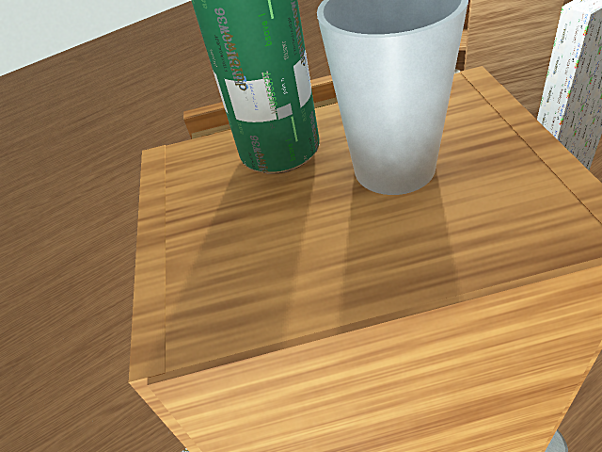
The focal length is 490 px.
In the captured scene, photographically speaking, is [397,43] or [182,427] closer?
[397,43]

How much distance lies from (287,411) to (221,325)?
6.7 centimetres

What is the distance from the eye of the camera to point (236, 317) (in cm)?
23.4

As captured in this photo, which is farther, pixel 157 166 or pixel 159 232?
pixel 157 166

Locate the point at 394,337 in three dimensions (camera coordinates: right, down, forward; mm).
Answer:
(44, 53, 230)

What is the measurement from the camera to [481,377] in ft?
0.917

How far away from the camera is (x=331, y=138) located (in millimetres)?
321

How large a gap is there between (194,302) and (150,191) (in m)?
0.100

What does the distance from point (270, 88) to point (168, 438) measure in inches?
66.56

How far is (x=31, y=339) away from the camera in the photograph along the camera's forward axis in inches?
81.55

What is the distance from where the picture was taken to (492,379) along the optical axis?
0.284 meters

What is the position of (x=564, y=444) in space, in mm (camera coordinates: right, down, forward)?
(300, 248, 553)

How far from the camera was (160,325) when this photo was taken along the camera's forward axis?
0.777ft

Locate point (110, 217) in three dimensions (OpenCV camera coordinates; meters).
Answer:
(-1.000, -0.047, 2.554)

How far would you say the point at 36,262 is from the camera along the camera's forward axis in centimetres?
240.1

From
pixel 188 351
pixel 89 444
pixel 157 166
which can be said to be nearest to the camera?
pixel 188 351

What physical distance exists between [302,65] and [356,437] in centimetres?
22.5

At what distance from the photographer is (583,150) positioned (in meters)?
1.798

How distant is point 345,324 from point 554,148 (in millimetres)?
165

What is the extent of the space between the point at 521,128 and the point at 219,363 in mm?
224

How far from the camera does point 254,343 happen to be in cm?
22.2

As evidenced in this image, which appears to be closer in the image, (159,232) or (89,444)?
(159,232)

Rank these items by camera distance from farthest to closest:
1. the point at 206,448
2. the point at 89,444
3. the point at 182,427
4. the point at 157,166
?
the point at 89,444
the point at 157,166
the point at 206,448
the point at 182,427
